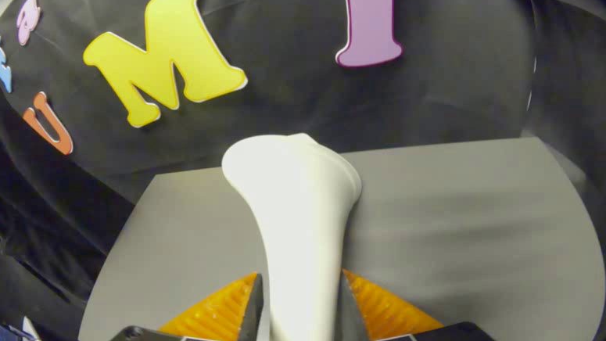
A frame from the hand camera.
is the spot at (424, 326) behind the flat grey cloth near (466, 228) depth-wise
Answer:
no
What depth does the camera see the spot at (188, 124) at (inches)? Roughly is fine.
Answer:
roughly 23 inches
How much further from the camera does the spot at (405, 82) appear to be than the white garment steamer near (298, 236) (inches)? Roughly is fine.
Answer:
roughly 14 inches
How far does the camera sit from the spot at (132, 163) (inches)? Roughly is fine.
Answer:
roughly 27 inches
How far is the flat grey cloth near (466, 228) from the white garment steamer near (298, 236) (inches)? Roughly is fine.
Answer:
roughly 5 inches
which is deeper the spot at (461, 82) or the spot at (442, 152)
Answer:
the spot at (461, 82)
